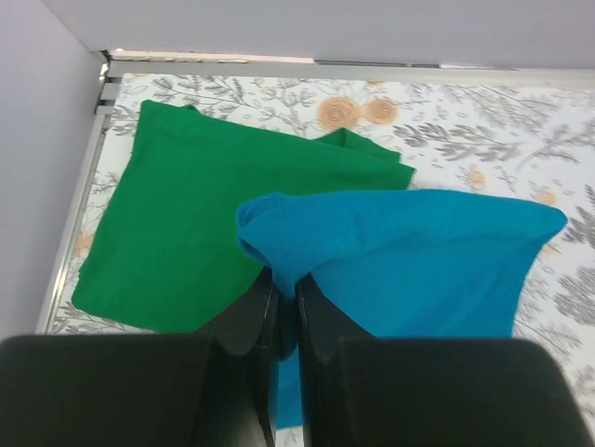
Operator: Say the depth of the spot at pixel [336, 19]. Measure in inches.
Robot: 13.2 in.
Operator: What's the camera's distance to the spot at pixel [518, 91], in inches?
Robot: 13.3 in.
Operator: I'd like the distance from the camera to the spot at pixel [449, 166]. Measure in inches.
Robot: 12.8 in.
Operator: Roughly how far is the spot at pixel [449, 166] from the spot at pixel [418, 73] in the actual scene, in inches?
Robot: 4.3 in.
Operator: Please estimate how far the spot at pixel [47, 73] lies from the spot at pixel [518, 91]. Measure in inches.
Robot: 17.8 in.
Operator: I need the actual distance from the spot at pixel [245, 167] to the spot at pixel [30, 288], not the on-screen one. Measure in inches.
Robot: 9.6 in.
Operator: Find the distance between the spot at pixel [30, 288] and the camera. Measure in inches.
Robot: 13.7 in.
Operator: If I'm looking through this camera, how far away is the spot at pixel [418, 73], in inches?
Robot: 14.4 in.
